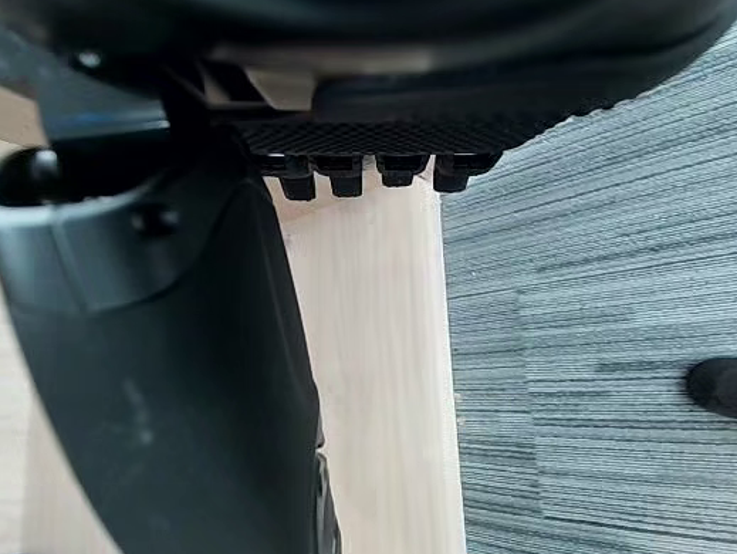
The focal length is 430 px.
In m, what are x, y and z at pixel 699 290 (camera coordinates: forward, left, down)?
(0.482, -0.387, 0.015)

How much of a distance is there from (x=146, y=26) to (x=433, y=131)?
42mm

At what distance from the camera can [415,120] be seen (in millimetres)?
65

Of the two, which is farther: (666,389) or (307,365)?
(666,389)

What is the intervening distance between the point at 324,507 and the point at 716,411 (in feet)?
1.786

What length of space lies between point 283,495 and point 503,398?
1.938 ft

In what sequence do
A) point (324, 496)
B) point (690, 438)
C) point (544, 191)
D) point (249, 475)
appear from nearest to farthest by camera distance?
point (249, 475) → point (324, 496) → point (690, 438) → point (544, 191)

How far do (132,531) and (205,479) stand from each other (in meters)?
0.016

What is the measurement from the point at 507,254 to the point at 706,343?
26.2 cm

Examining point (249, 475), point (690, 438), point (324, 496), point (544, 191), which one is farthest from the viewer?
point (544, 191)

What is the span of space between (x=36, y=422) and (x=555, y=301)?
66.3 centimetres

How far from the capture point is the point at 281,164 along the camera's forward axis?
0.104 metres

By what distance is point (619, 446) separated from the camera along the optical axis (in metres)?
0.510

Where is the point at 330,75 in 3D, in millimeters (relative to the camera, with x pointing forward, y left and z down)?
(51, 4, -24)

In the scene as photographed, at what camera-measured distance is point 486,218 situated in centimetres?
65.7

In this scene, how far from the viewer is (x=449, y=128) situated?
6.9 cm

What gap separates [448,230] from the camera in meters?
0.696

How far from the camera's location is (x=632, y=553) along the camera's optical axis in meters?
0.488

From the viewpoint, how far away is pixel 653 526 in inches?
18.84

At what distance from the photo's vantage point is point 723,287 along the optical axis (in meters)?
0.470

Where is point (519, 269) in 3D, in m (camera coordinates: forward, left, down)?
(0.616, -0.222, -0.012)

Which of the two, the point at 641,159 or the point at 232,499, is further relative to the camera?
the point at 641,159

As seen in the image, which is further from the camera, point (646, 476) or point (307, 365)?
point (646, 476)
